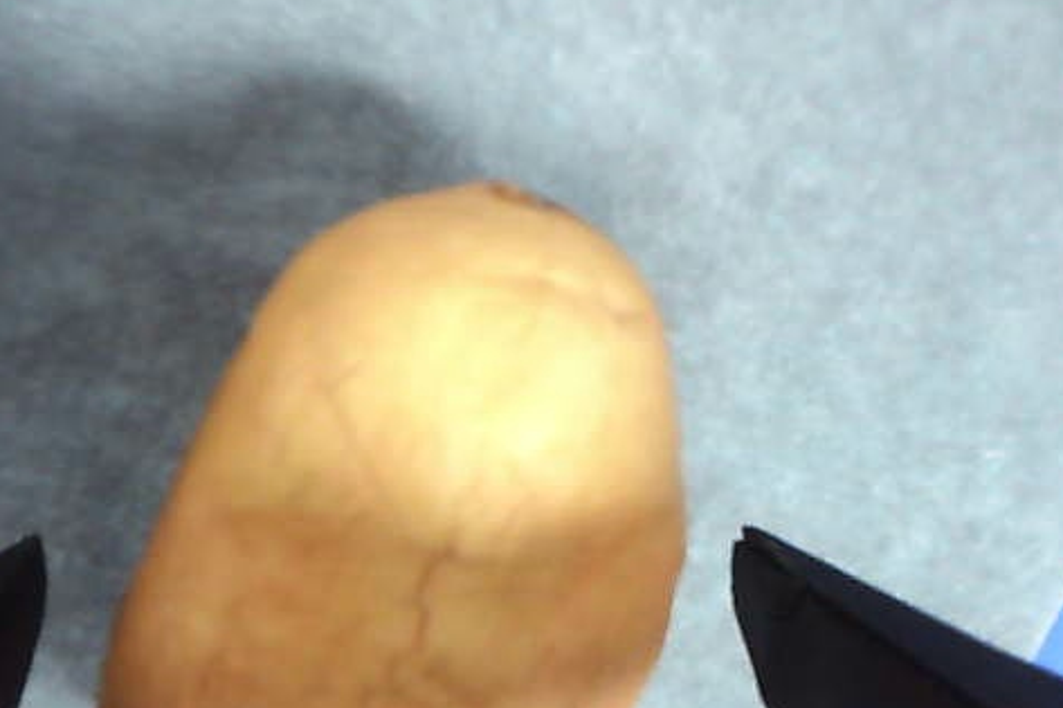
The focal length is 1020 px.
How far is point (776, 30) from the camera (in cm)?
14.0
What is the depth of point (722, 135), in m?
0.142
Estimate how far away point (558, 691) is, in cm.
9.5
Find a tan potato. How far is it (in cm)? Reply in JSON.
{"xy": [387, 634], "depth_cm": 9.2}
